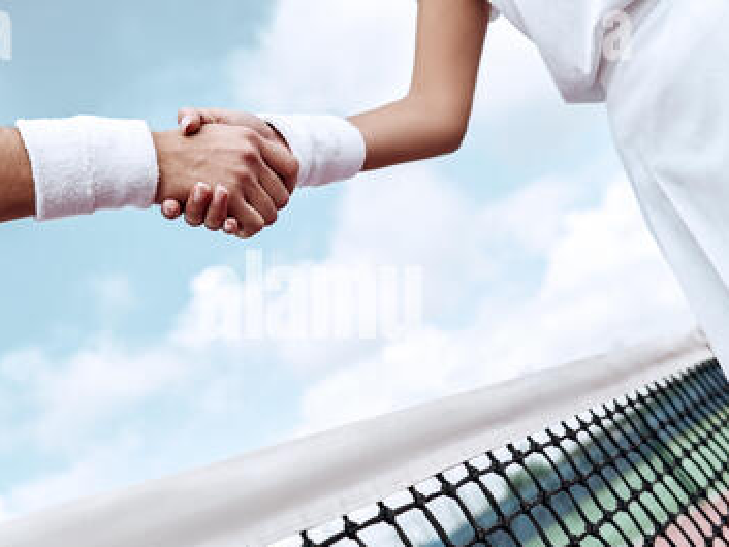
If I'm looking through this camera, how far away is the white wristband seen at (89, 164)? Answer in a sentence.
The camera's distance to the white wristband seen at (89, 164) comes out to 626 mm.
Based on this photo, what's the distance between point (447, 34) and the white wristband seen at (89, 164)? Answer in a sentence.
The Euclidean distance from point (447, 34) to the white wristband seen at (89, 164) measures 286 mm.
Depth of point (680, 153) from the viewer? Answer in a sentence.
The distance from the camera to point (680, 153) is 565 mm.
What's the distance to point (447, 34) from the camera position? Answer in a sentence.
The range from the camera to point (447, 34) is 732 mm.
Do you think point (449, 17) or point (719, 331) is closer to the camera? Answer in a sentence.
From the camera's viewpoint, the closer of point (449, 17) and point (719, 331) is point (719, 331).
How distant is point (449, 17) from point (719, 331)? Answer in a sentence.
The actual distance between point (719, 331) and point (449, 17) is close to 300 mm.
